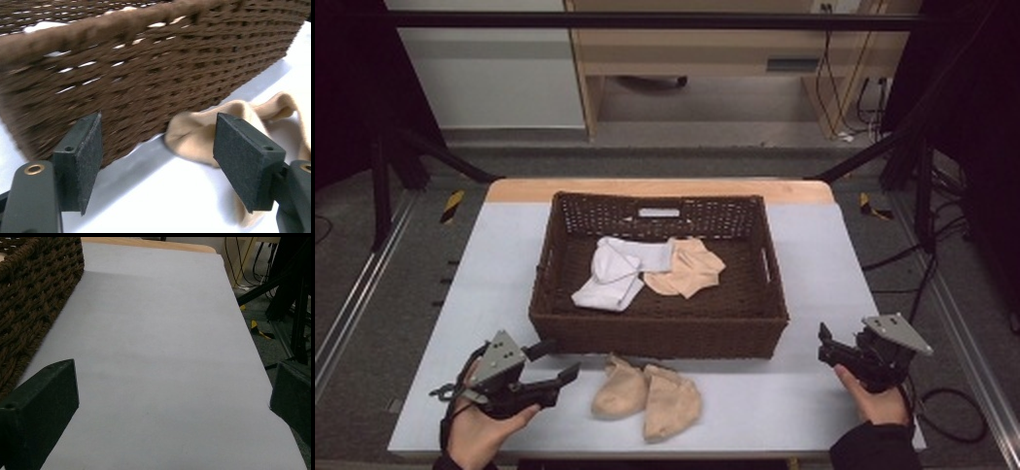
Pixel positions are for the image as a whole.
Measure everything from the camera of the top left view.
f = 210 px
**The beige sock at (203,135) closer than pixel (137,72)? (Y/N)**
N

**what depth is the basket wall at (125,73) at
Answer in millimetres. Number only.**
123

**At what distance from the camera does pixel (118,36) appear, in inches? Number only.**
4.1

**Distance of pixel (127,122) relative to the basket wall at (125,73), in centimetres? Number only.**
4.3

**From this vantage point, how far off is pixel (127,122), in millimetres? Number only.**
153

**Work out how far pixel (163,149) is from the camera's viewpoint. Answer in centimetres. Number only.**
20.0

